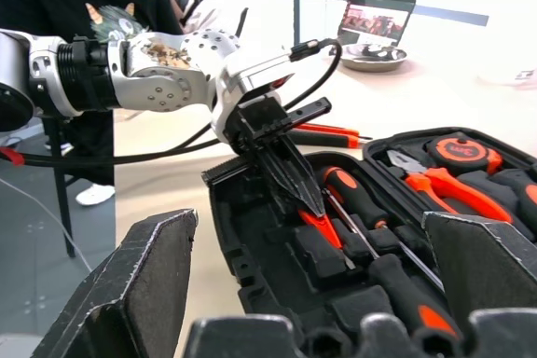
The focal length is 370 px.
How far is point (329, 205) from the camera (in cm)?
30.2
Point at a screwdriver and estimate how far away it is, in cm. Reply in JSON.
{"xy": [416, 308], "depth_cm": 20.7}
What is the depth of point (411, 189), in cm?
29.5
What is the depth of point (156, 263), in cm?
7.1
